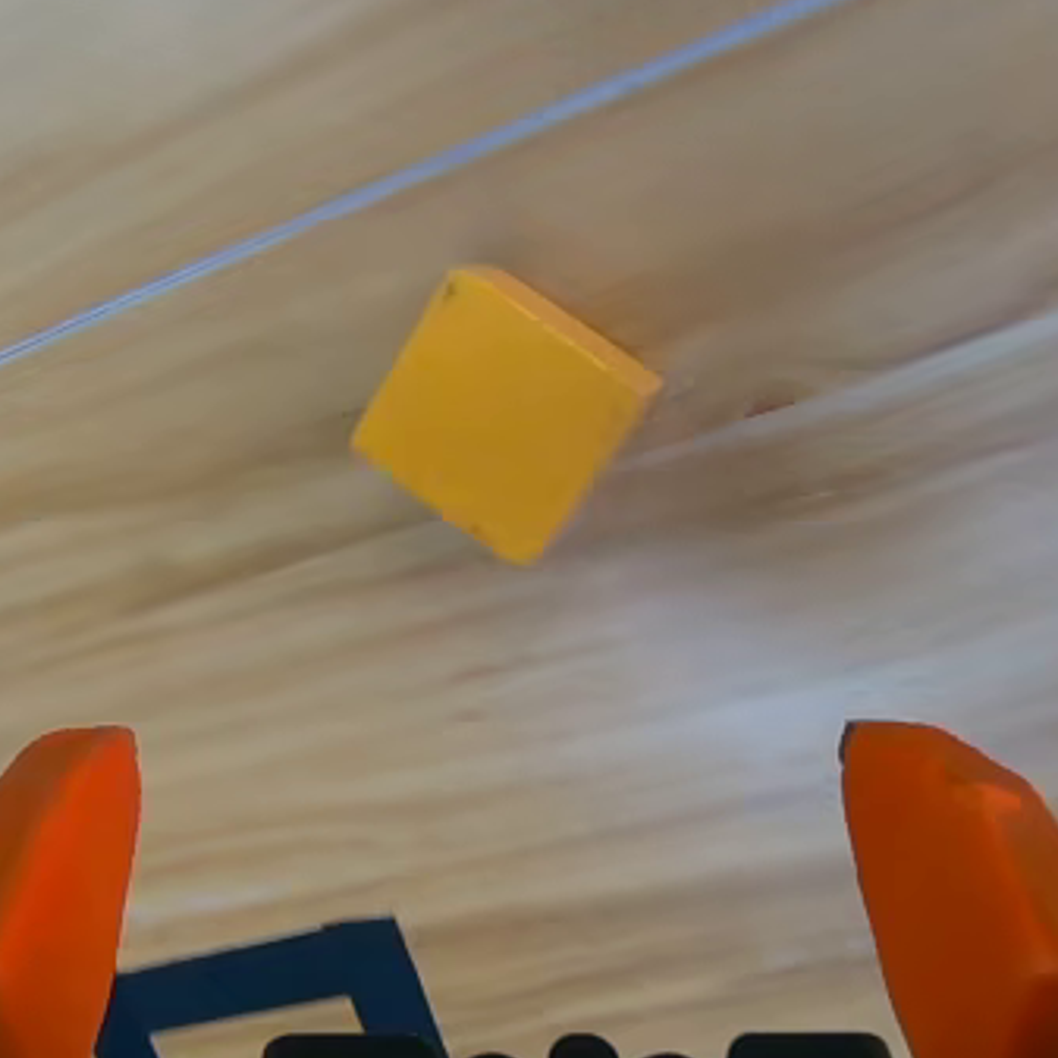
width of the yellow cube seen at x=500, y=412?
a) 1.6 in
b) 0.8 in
a) 1.6 in
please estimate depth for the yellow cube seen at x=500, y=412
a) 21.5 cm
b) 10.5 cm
a) 21.5 cm
